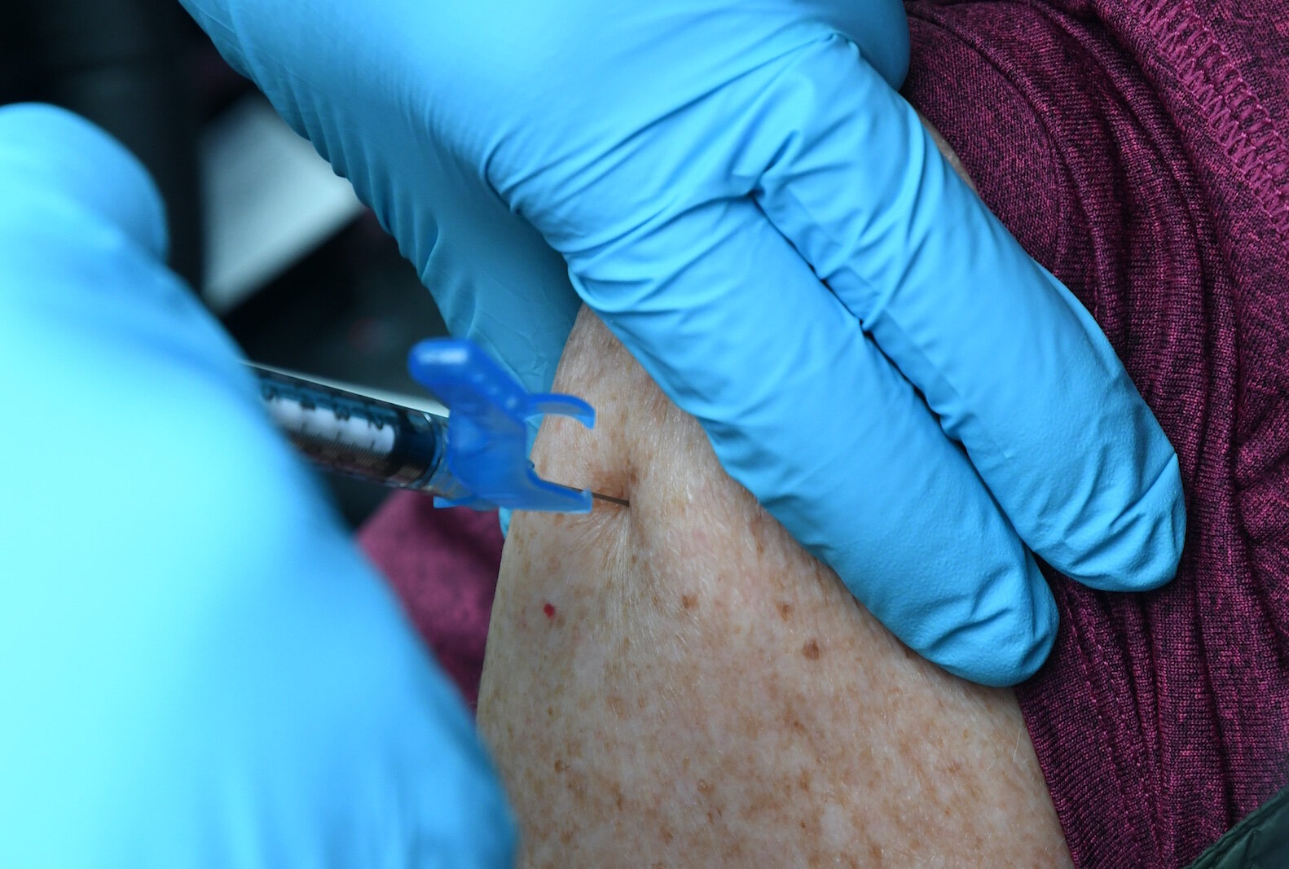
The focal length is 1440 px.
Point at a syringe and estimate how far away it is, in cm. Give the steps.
Position in the image: (428, 437)
Edges: (266, 404), (626, 504)
Size in the image = √((626 − 266)² + (504 − 404)²) = 374 px
Physical size ≈ 5.0 cm
Depth = focal length × physical size / size in the image = 1440 × 5.0 / 374 = 19.3 cm
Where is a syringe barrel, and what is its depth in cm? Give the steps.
Position in the image: (361, 435)
Edges: (261, 391), (459, 484)
Size in the image = √((459 − 261)² + (484 − 391)²) = 219 px
Physical size ≈ 3.0 cm
Depth = focal length × physical size / size in the image = 1440 × 3.0 / 219 = 19.7 cm
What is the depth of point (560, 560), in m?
0.23
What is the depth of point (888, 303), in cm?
19.9
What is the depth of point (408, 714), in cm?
15.6
